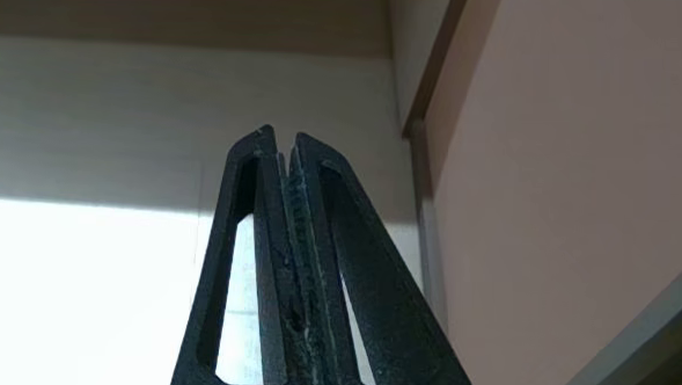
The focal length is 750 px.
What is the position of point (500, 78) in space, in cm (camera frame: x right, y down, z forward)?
(13.1, -9.6, 65.6)

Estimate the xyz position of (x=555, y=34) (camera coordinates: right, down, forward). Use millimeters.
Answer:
(147, -111, 553)

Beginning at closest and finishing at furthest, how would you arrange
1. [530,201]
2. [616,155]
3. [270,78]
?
[616,155], [530,201], [270,78]

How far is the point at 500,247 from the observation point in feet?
2.072

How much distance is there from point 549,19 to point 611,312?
0.225 metres

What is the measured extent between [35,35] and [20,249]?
33.0cm

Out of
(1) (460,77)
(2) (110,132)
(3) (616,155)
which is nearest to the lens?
(3) (616,155)

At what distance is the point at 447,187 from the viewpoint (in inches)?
31.31

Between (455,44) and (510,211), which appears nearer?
(510,211)

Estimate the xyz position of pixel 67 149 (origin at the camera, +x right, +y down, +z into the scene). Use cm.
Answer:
(-32.4, -5.2, 86.3)

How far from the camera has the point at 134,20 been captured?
0.997 m

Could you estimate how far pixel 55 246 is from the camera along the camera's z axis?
2.588 feet

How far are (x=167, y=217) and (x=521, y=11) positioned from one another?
1.414 feet

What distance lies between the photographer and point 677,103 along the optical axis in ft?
1.305

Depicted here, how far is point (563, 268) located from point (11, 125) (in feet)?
2.159

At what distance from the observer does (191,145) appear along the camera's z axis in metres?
0.893

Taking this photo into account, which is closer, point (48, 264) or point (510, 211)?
point (510, 211)

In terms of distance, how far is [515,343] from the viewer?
58.7cm

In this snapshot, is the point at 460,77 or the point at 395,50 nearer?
the point at 460,77

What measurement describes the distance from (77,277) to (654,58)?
1.927 feet

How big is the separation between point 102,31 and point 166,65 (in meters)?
0.107

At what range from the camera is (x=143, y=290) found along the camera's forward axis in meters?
0.778

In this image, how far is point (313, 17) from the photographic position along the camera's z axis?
104.7 cm
